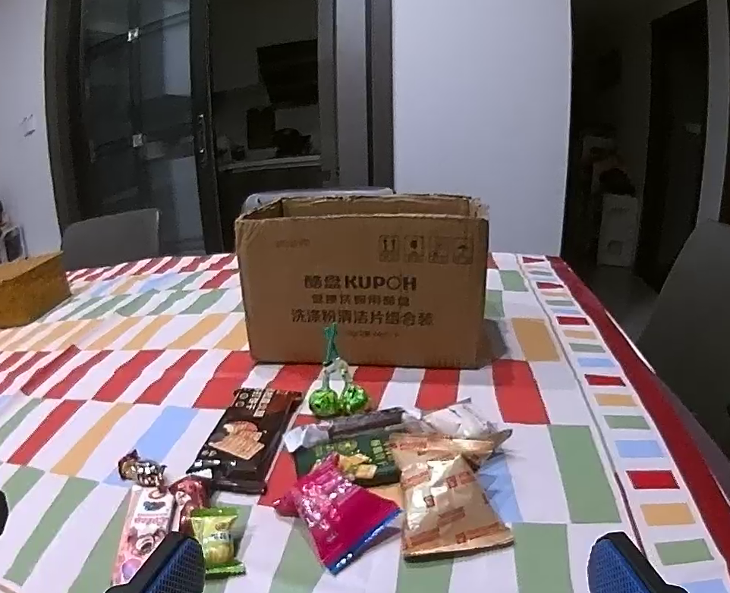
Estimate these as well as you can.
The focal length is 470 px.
Input: I want to know how far the point at (112, 504) is from the camera. Answer in cm. No need to be exact.
Output: 28 centimeters
Input: Depth check: which is nearer the camera, the point at (63, 312) or the point at (50, 236)?
Output: the point at (63, 312)
Input: Is it more than 70 centimeters from the camera to the point at (678, 402)?
Output: no
